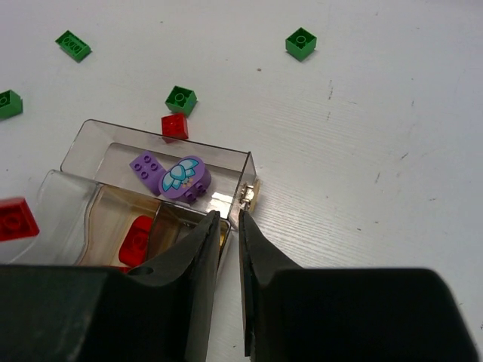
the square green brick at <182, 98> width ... 3.9 centimetres.
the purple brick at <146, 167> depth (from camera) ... 38.5 centimetres.
